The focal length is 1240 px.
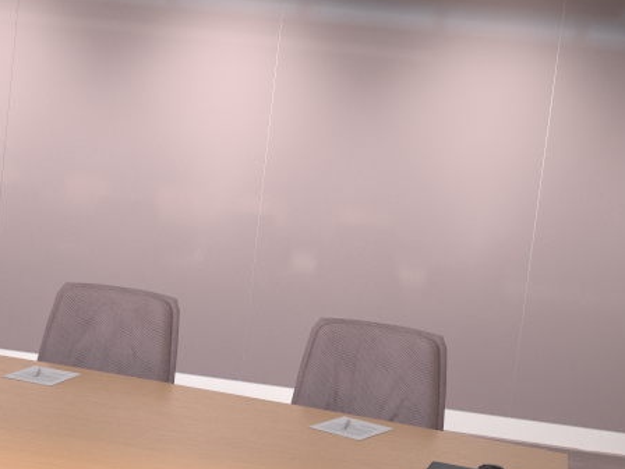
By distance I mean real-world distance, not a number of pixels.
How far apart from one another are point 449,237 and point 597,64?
1252 mm

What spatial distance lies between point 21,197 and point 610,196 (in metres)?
3.39

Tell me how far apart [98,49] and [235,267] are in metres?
1.51

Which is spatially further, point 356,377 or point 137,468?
point 356,377

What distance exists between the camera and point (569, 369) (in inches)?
284

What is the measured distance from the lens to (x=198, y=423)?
350cm

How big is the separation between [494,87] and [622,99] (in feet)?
2.29

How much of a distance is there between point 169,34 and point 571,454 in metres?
3.29

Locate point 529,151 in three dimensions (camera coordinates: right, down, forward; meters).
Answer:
(1.21, -0.47, 7.14)

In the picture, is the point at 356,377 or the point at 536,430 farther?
the point at 536,430

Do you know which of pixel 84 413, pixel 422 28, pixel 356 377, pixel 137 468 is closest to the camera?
pixel 137 468

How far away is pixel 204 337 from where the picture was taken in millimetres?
7279

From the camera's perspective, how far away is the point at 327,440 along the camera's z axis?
3505 millimetres

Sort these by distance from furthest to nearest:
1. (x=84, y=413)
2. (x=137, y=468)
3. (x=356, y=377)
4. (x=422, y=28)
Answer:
(x=422, y=28) > (x=356, y=377) > (x=84, y=413) > (x=137, y=468)

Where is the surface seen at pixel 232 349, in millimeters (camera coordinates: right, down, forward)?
(-473, 678, 7277)

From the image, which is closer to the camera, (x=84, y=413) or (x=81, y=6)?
(x=84, y=413)

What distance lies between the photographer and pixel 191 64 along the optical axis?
7165 mm

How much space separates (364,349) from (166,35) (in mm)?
3307

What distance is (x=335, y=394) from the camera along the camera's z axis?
174 inches

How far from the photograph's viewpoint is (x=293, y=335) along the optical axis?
7.26 meters

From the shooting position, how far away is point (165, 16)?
7.15 meters

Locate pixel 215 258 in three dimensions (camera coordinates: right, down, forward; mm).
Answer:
(-570, 143, 7242)

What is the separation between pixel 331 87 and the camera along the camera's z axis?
715 cm
